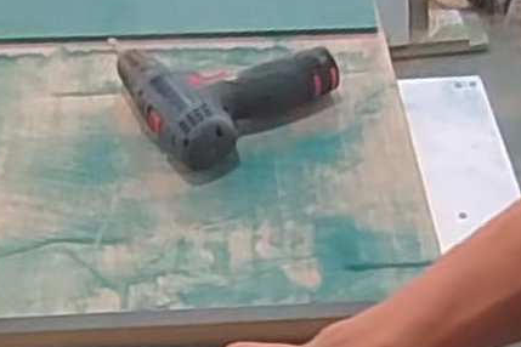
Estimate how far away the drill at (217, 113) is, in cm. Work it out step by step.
Edges: (119, 77), (340, 74)
Physical size ≈ 21.9 cm
Apparent size = √((340 - 119)² + (77 - 74)²) = 221 px
Focal length ≈ 910 px
Distance from the camera = focal length × physical size / apparent size = 910 × 21.9 / 221 = 90.2 cm
